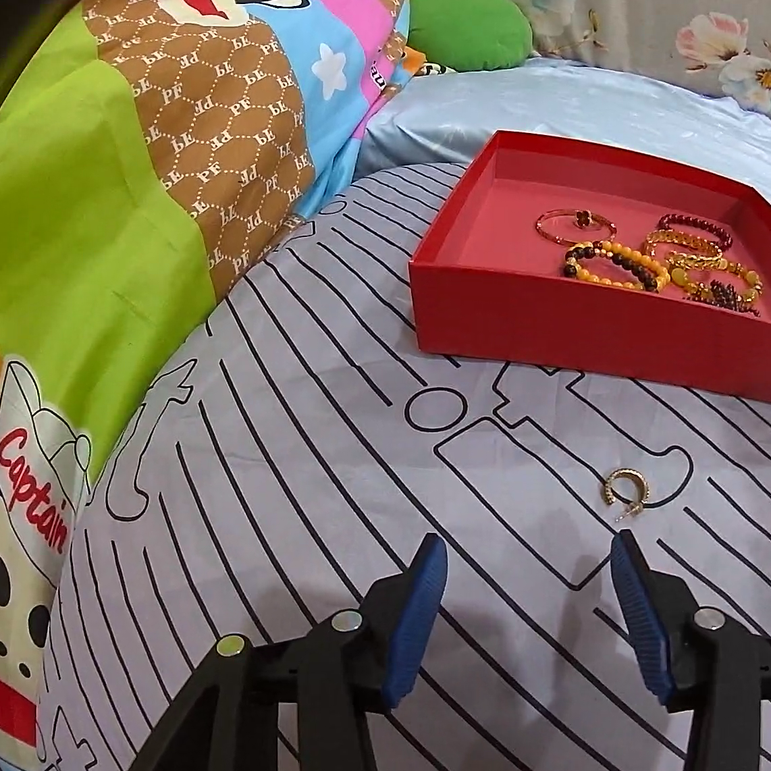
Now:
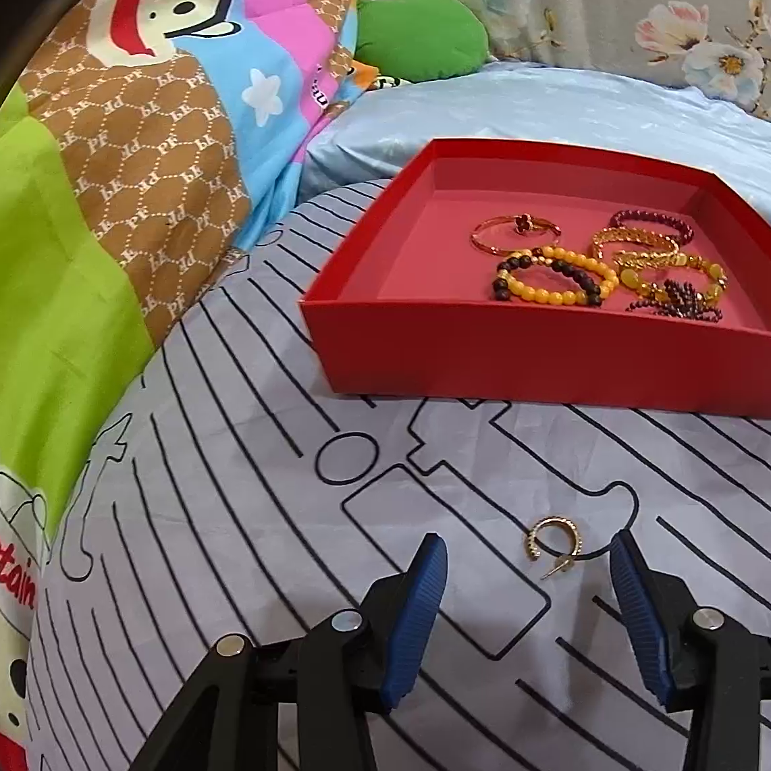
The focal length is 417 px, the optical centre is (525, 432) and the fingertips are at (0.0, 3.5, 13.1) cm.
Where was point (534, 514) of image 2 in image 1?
[608, 466]
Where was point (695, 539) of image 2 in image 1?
[738, 500]
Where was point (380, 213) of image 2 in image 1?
[462, 193]
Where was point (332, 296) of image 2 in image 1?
[432, 260]
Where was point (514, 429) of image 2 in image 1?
[587, 394]
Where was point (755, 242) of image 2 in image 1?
out of view
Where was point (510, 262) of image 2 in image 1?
[577, 251]
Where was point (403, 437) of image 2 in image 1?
[489, 394]
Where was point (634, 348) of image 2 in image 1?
[689, 335]
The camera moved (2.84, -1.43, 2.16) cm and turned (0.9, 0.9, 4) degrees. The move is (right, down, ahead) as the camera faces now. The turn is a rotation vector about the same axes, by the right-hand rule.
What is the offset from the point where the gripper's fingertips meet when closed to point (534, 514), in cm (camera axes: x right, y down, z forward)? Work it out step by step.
Same point in image 1: (608, 466)
Lens distortion: small
Corrected for the turn = (608, 466) rotated by (-0.9, -0.9, -4) degrees = (604, 467)
Parallax in x = 604 - 534 = 70 px
Pixels from centre = 604 - 525 = 79 px
Depth = (focal length × move right - pixels from centre × move ahead) / parallax = (417 × 2.84 - 79 × 2.16) / 70 = (1184.28 - 170.64) / 70 = 1013.64 / 70 = 14.5 cm
Right of the camera = (x - centre x) × depth / focal length = (534 - 525) × 14.5 / 417 = 0.3 cm
Down from the camera = (y - centre y) × depth / focal length = (514 - 432) × 14.5 / 417 = 2.9 cm
From the fingertips = (right, down, depth) - fingertips = (0.3, 2.9, 14.5) - (0.0, 3.5, 13.1) = (0.3, -0.6, 1.4) cm
Would closing now pinch that exact spot? maybe
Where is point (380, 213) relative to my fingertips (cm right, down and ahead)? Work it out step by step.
Same point in image 1: (462, 193)
Lens distortion: too large to triangulate
Depth by eye ≈ 19.3 cm
Right of the camera ≈ -7.8 cm
Down from the camera ≈ -11.9 cm
From the fingertips = (right, down, depth) - fingertips = (-7.8, -11.9, 19.3) - (0.0, 3.5, 13.1) = (-7.8, -15.4, 6.2) cm
Would closing now pinch that exact spot? no
